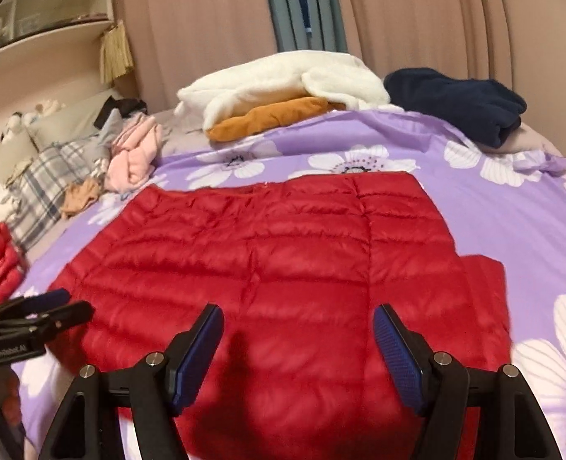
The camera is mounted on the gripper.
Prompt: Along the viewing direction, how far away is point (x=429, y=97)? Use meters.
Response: 0.359 m

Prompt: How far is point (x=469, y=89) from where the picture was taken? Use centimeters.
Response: 32.0 cm

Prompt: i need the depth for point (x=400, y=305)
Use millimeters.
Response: 129 mm

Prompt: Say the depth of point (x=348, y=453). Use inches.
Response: 3.1 in

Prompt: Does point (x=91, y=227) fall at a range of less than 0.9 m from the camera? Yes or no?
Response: yes

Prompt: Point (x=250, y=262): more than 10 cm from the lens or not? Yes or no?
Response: yes

